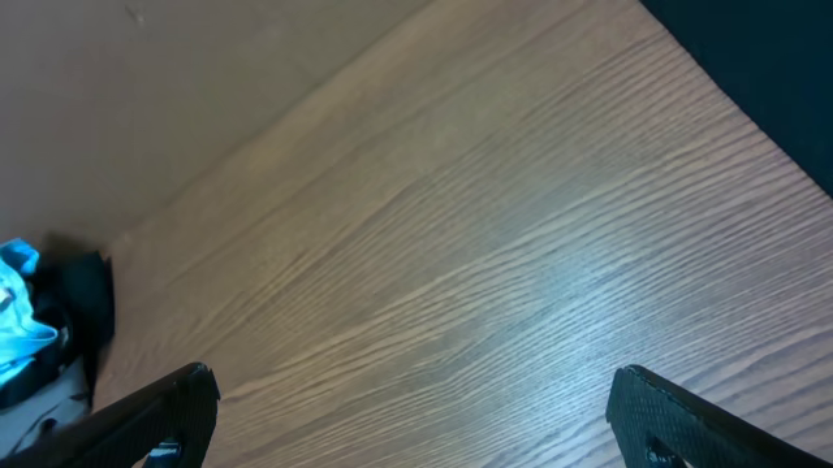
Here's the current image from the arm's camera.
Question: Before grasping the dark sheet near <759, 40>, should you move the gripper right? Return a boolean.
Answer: True

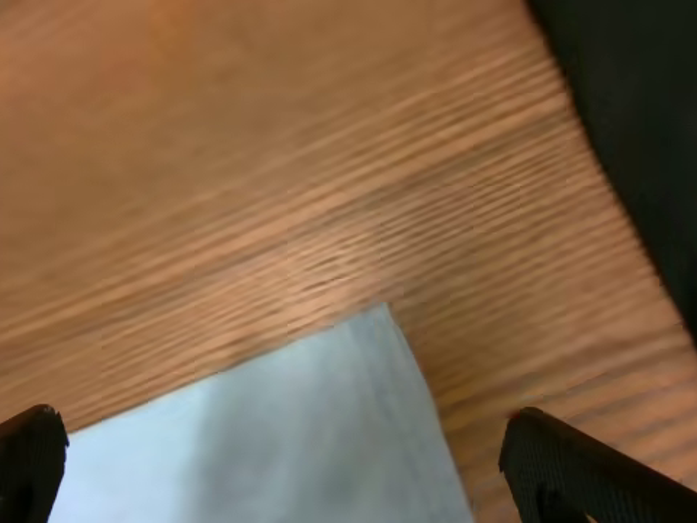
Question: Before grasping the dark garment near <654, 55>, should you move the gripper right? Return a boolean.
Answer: True

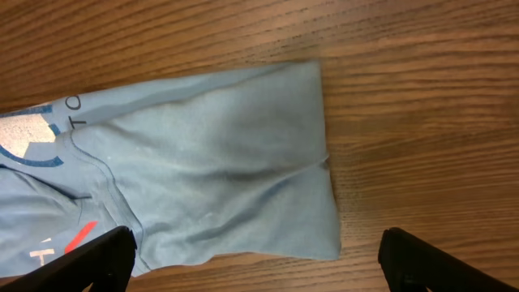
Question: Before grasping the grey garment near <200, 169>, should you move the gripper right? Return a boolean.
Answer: False

